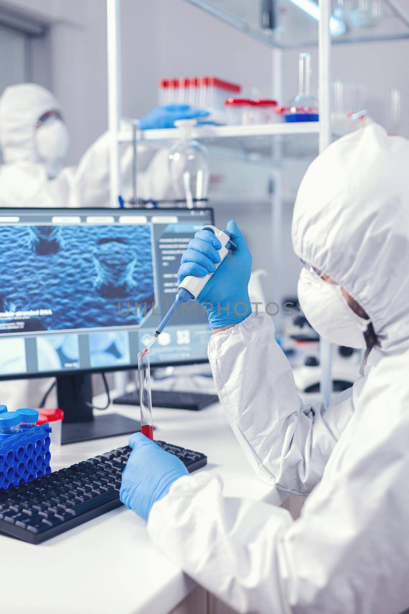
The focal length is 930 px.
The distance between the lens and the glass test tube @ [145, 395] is 1.49 meters.
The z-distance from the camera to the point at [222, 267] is 1.52 meters.
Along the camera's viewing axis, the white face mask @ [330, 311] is 1.30 meters out.
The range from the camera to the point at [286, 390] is 1.48 meters.
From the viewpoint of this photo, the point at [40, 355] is 1.58 meters away.
